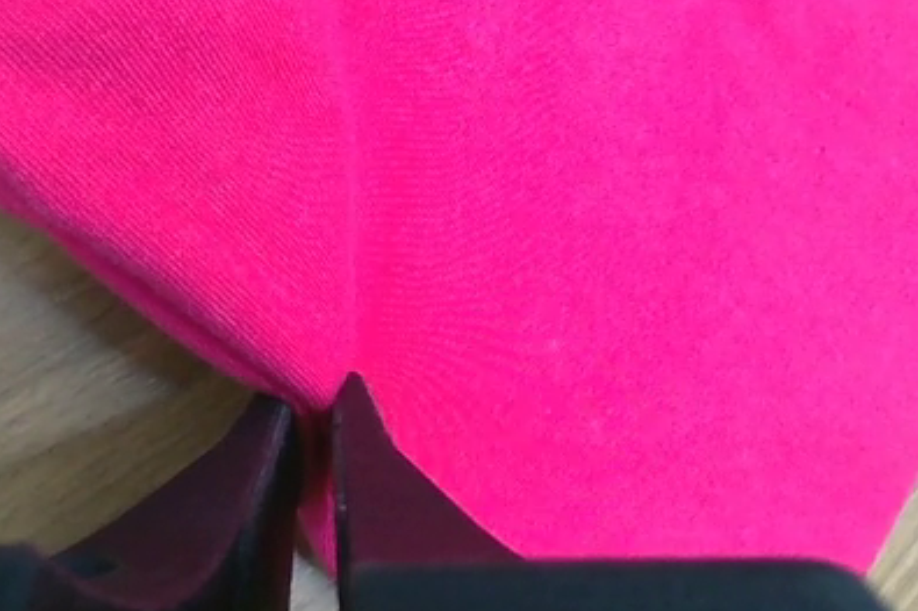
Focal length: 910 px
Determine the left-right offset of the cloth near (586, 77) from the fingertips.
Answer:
Right: 5.1 centimeters.
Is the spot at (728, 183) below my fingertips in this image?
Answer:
No.
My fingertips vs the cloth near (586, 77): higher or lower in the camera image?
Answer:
Lower.
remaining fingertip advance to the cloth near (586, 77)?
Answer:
~5.7 centimeters.
